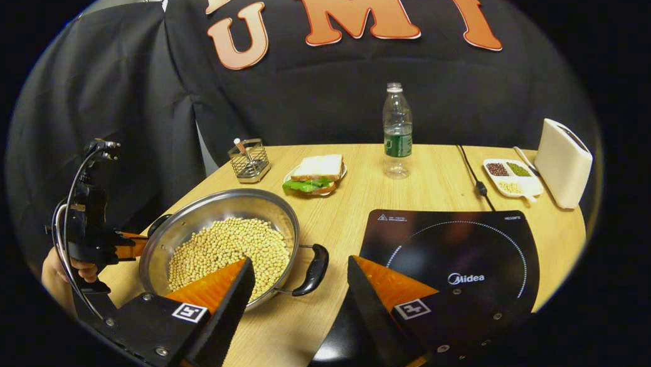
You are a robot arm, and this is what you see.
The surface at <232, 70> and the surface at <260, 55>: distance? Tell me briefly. Approximately 5.6 in.
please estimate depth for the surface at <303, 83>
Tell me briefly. Looks like 22.8 in.
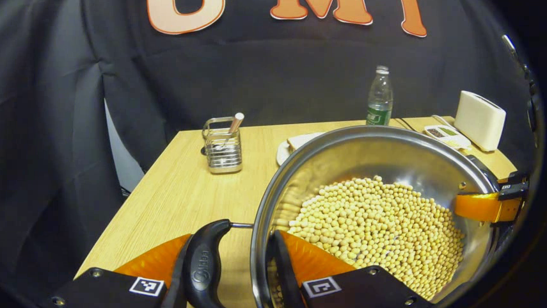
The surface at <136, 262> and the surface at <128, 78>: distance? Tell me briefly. Approximately 25.0 in.
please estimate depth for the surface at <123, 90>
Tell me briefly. Looks like 19.2 in.
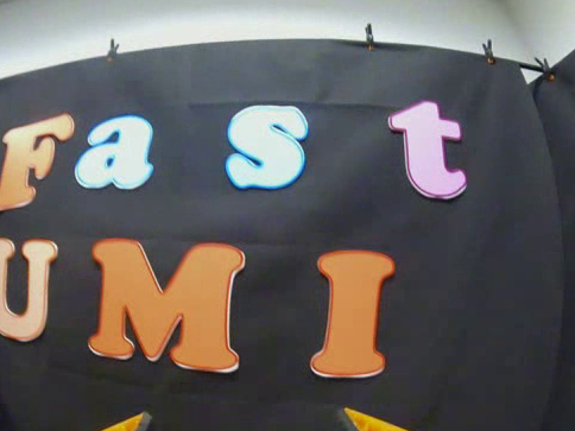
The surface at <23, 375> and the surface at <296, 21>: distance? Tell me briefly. Approximately 70.5 in.
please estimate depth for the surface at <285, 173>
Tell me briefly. Looks like 31.6 in.
